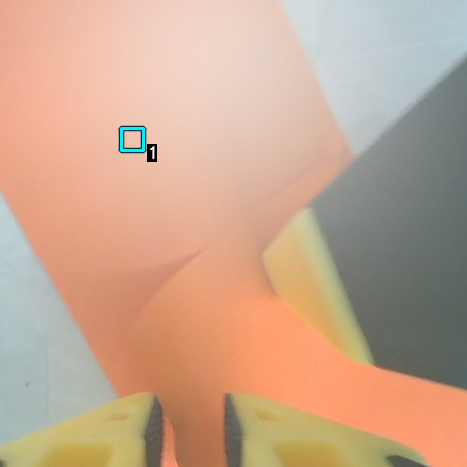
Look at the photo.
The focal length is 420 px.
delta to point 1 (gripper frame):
Left 0.6 in, up 2.0 in and forward 1.9 in.
